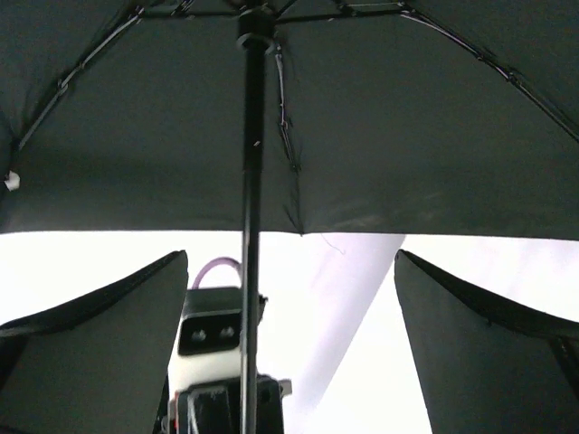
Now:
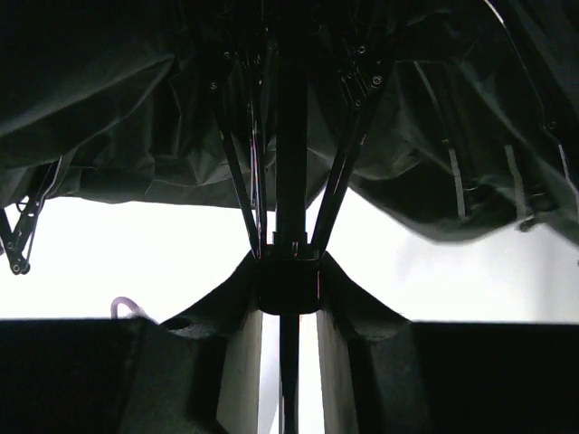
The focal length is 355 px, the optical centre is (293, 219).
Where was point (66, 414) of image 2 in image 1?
on the gripper
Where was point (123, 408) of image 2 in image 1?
on the gripper
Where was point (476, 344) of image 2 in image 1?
on the gripper
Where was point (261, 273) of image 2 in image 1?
moved
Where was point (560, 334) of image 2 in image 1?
on the gripper
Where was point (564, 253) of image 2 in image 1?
out of view
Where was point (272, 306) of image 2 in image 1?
moved
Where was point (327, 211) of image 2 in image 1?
moved
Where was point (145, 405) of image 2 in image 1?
on the gripper
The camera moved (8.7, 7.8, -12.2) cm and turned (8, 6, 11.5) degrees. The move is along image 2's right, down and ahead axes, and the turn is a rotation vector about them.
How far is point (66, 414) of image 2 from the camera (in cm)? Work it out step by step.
Match in image 1: it moves with the camera, so can't triangulate
Depth by eye ≈ 3.5 cm
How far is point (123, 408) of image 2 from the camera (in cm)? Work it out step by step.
Match in image 1: it moves with the camera, so can't triangulate
Depth by eye ≈ 3.5 cm
